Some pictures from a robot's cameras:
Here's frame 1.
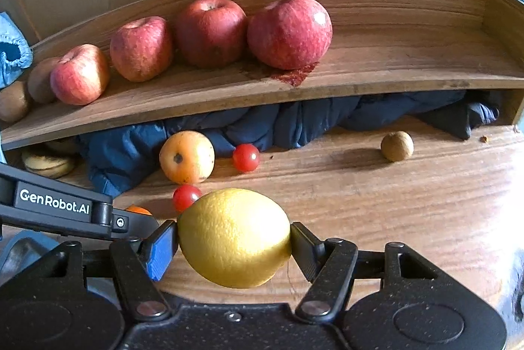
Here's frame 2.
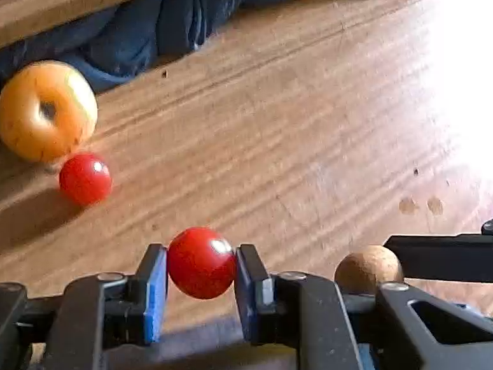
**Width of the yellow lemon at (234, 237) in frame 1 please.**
Around 5 cm, I'd say.

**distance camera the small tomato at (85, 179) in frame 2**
About 20 cm.

